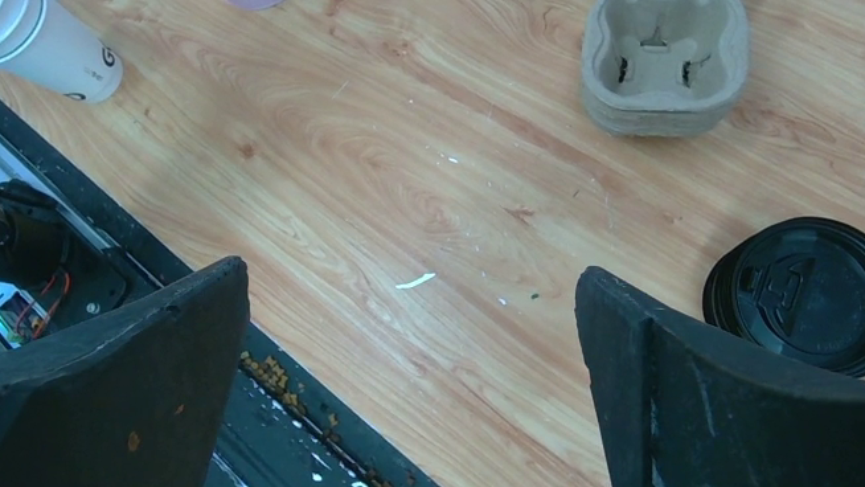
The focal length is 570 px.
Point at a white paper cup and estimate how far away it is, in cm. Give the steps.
Position in the image: (66, 61)
Edges: (33, 37), (111, 92)
Apparent size = √((111 − 33)² + (92 − 37)²) = 95 px
Actual size ≈ 9.5 cm
Depth = focal length × actual size ÷ apparent size = 570 × 9.5 ÷ 95 = 57.0 cm
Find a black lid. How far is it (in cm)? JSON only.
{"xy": [807, 286], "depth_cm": 33.1}
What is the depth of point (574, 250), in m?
0.439
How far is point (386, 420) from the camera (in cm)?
43.6
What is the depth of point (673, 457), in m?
0.087
